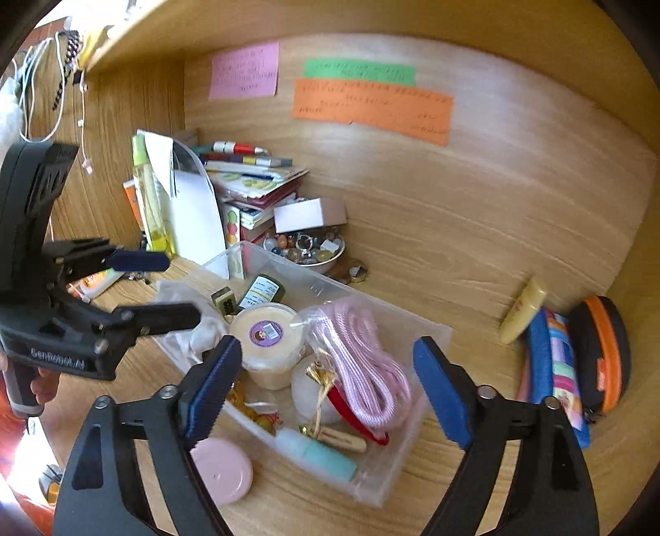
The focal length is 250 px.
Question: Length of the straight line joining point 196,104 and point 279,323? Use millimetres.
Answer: 439

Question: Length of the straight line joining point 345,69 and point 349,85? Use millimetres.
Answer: 23

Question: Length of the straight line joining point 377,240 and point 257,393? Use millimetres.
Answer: 256

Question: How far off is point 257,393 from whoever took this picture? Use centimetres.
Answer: 23.0

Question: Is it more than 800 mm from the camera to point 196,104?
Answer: no

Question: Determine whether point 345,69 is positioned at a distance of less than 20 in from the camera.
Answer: yes

